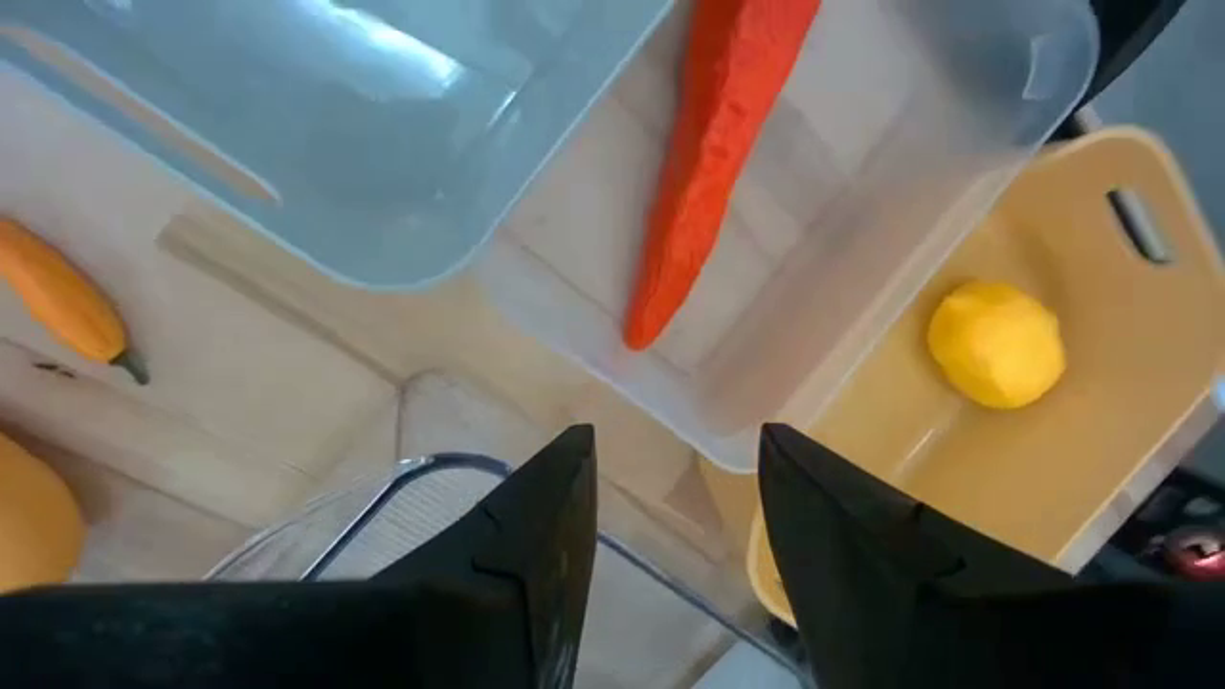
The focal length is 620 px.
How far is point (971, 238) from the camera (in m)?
0.29
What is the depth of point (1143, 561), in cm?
141.7
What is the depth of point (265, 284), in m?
0.21
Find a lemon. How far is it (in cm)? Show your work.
Location: (996, 345)
Edges: (942, 300), (1050, 389)
Size in the image = sqrt((1050 - 942)^2 + (389 - 300)^2) = 140 px
Real size ≈ 6.3 cm
Depth = focal length * real size / size in the image = 620 * 6.3 / 140 = 27.9 cm
